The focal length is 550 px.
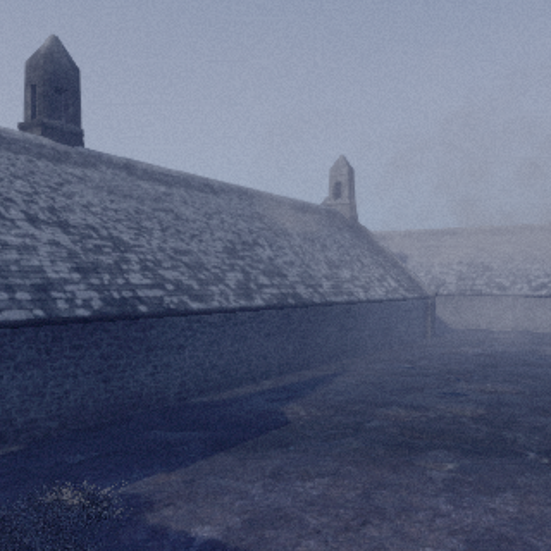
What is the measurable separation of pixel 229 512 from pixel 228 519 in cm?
27

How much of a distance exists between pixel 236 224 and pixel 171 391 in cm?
1083

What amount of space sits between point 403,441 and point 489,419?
3.44 meters

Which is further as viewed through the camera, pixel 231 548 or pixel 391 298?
pixel 391 298

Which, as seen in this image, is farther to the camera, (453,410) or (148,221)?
(148,221)

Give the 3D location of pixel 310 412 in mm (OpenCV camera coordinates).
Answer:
(1077, 3989, 15896)

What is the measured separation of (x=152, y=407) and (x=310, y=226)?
1849 cm

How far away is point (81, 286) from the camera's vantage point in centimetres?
1554

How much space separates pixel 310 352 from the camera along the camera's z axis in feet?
79.5

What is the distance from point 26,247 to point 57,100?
9.62 m

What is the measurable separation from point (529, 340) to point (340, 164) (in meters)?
18.1

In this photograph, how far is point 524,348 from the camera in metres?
30.5

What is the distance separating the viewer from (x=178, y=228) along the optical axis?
22327 mm

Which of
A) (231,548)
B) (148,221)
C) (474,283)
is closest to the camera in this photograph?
(231,548)

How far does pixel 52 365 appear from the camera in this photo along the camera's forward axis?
14069 millimetres

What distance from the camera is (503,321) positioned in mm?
42849

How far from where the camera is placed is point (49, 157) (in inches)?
820

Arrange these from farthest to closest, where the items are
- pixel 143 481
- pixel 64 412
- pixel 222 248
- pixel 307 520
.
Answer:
pixel 222 248, pixel 64 412, pixel 143 481, pixel 307 520

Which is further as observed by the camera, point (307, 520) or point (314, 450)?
point (314, 450)

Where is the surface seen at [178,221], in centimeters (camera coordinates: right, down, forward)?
(-385, -217, 2286)

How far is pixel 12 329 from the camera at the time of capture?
1330cm

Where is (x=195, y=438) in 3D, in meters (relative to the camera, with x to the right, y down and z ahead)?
(-1.88, 3.95, 13.48)

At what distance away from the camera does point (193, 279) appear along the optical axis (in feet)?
64.0
